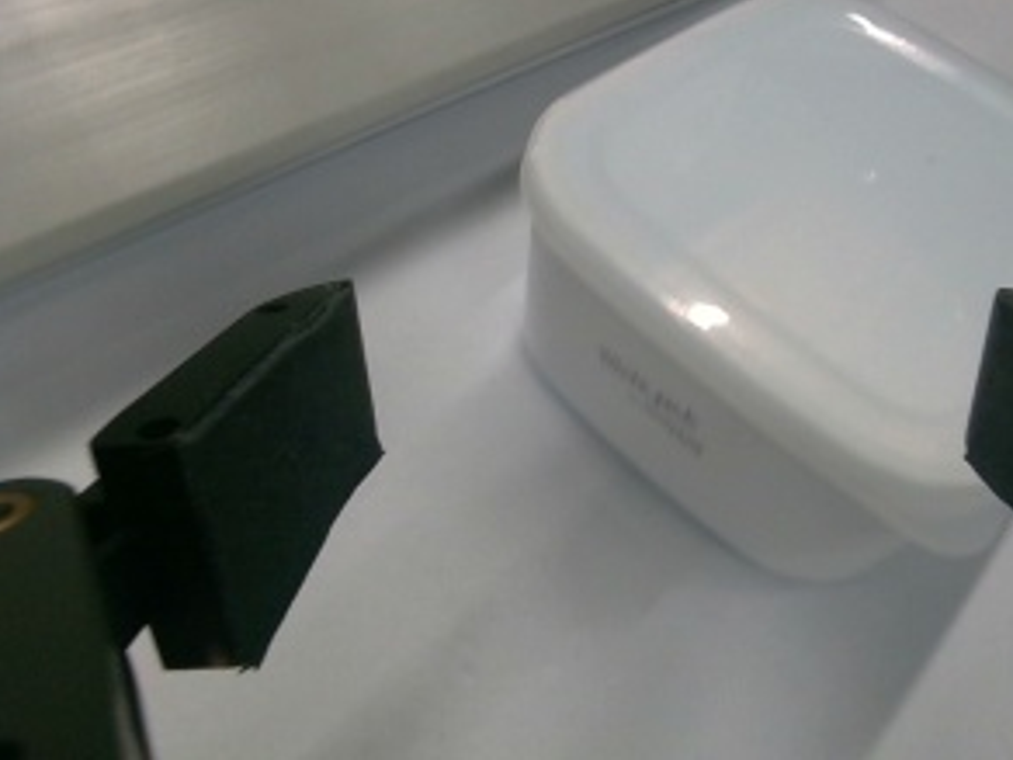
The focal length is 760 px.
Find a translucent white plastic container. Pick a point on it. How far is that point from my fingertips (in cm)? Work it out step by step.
Where the fingertips would meet: pixel (688, 357), depth ≈ 11.2 cm
Translucent white plastic container: pixel (796, 182), depth ≈ 15.7 cm
Ahead = object depth - fingertip depth = 15.7 - 11.2 = 4.5 cm
Right of the fingertips ≈ 2.7 cm
Down from the fingertips ≈ -3.6 cm
Straight-line distance = √(ahead² + right² + down²) = √(4.5² + 2.7² + (-3.6)²) = 6.4 cm
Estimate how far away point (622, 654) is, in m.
0.156
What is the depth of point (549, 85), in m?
0.259
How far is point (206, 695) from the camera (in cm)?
13.8
